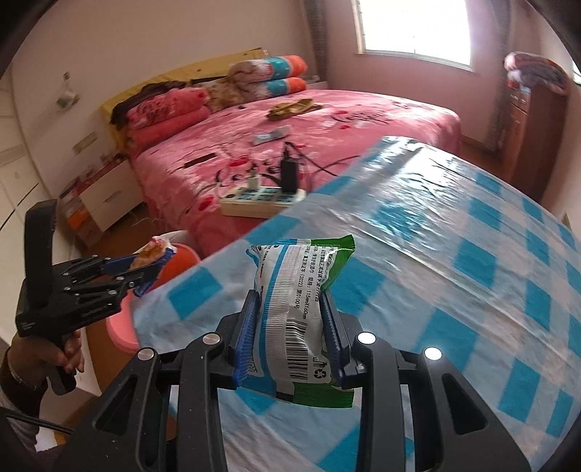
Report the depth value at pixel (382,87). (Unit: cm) Close to 208.5 centimeters.
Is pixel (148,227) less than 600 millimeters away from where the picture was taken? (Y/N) N.
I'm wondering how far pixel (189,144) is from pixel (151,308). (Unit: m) About 1.112 meters apart.
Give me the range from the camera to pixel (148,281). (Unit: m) Looks like 0.205 meters.
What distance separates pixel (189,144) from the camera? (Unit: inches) Roughly 41.3 inches.
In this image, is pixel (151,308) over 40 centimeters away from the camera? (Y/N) N.
